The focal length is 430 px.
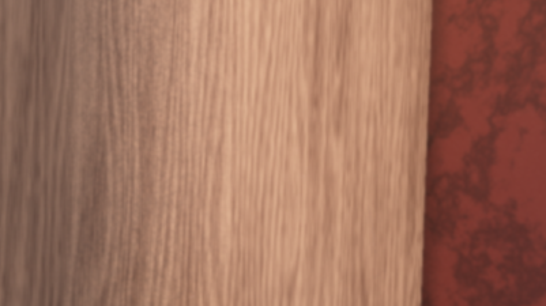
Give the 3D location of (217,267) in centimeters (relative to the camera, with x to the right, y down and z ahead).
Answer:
(-4.5, 9.0, 33.4)

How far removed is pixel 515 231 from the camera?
0.675m

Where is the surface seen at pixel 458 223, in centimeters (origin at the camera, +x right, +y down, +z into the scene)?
(30.2, 11.9, 76.4)

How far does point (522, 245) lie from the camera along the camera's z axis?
66.5 cm

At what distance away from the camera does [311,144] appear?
1.214 feet

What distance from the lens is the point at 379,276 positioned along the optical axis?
398mm

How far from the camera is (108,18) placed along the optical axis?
30.1 centimetres

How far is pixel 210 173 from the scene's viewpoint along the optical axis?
1.090 ft

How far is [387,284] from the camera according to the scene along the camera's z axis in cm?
40.1

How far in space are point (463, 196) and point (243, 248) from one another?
0.531 meters

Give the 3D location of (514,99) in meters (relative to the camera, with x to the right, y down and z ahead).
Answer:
(0.345, -0.076, 0.689)

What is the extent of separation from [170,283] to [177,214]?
53 millimetres

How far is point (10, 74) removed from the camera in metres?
0.273

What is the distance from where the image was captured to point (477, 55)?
750 millimetres
